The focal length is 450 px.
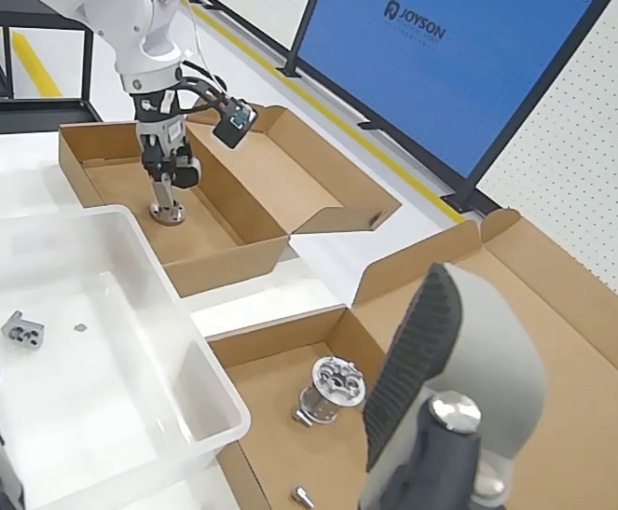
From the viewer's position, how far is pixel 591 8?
1.74 m

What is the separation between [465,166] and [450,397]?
223.1 centimetres

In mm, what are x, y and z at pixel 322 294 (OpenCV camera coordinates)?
(16, 59, 641)

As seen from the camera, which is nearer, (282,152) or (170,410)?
(170,410)

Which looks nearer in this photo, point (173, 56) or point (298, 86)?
point (173, 56)

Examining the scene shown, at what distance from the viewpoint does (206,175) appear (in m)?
0.70

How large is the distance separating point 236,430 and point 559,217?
193.3 centimetres

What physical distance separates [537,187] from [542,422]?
172.3 centimetres

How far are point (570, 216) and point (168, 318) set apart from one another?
6.234 feet

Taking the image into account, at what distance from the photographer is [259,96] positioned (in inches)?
93.49

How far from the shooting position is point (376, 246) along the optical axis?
5.684 feet

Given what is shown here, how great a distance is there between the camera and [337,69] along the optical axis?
8.339 feet

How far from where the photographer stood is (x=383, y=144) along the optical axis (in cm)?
240.2

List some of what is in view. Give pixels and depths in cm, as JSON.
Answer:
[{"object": "small black module", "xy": [237, 117], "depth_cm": 53.2}]

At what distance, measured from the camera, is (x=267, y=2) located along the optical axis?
2775 mm

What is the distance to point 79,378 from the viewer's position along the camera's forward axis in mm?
413

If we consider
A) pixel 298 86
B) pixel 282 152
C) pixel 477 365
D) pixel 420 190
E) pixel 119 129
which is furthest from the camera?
pixel 298 86

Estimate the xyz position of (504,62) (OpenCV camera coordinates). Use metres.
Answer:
(0.798, -0.782, 1.966)
